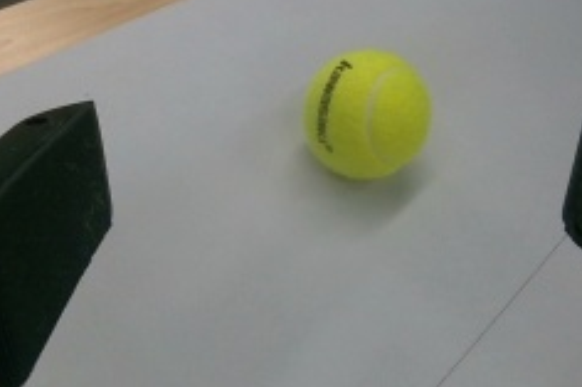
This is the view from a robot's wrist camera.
gripper aperture needed for the tennis ball (m)?
0.062 meters.
Tell me how far into the scene the tennis ball sits, measured from the camera. Give it in m.
0.249 meters.
